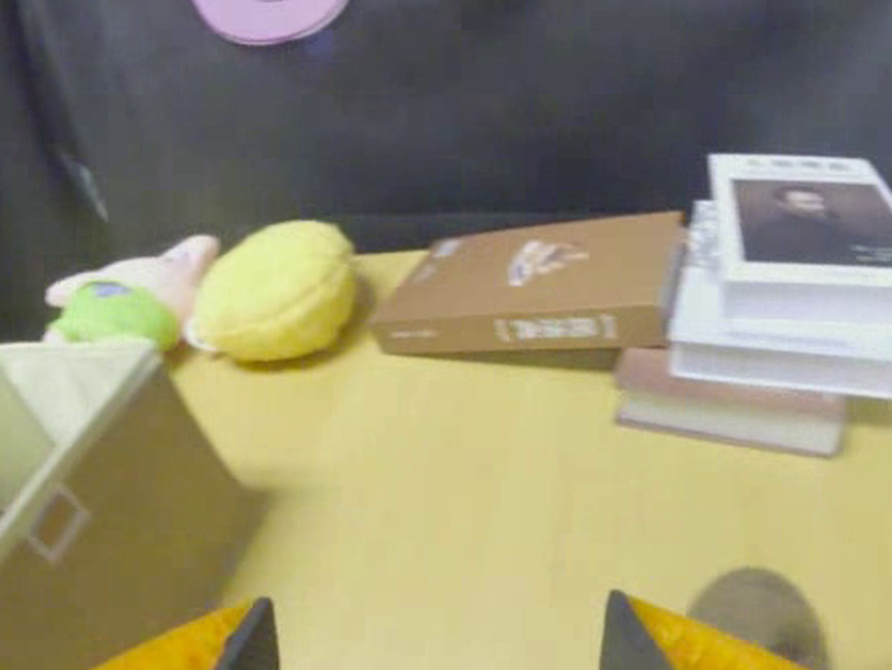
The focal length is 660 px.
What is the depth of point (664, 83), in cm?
70.5
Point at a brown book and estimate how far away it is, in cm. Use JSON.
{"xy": [550, 287], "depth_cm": 53.4}
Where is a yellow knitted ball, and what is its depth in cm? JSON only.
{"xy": [281, 281], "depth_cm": 59.0}
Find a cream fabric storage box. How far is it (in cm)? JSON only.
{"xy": [149, 562], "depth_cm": 35.9}
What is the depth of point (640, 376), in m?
0.456
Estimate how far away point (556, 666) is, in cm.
31.8
